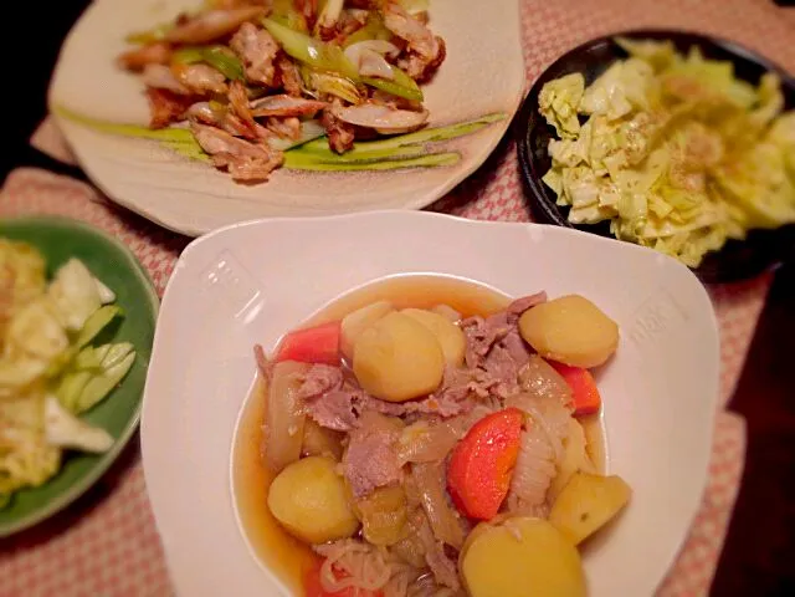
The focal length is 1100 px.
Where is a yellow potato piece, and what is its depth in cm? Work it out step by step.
Location: (570, 331)
Opposite edges: (519, 320), (617, 342)
Span in the image = √((617 - 519)² + (342 - 320)²) = 100 px
Real span ≈ 4.0 cm
Distance from the camera = focal length × real span / span in the image = 1100 × 4.0 / 100 = 44.0 cm
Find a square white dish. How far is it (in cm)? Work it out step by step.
Location: (380, 246)
Opposite edges: (152, 371), (713, 371)
Span in the image = 713 - 152 = 561 px
Real span ≈ 22.9 cm
Distance from the camera = focal length × real span / span in the image = 1100 × 22.9 / 561 = 44.9 cm
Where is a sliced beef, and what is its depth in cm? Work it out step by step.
Location: (372, 454)
Opposite edges: (364, 495), (379, 414)
Span in the image = √((379 - 364)² + (495 - 414)²) = 82 px
Real span ≈ 3.2 cm
Distance from the camera = focal length × real span / span in the image = 1100 × 3.2 / 82 = 42.9 cm
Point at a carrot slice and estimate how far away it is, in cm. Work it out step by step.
Location: (485, 464)
Opposite edges: (466, 515), (507, 408)
Span in the image = √((507 - 466)² + (515 - 408)²) = 115 px
Real span ≈ 4.3 cm
Distance from the camera = focal length × real span / span in the image = 1100 × 4.3 / 115 = 41.1 cm
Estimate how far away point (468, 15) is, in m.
0.52
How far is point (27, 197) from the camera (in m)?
0.42
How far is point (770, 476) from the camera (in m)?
0.39
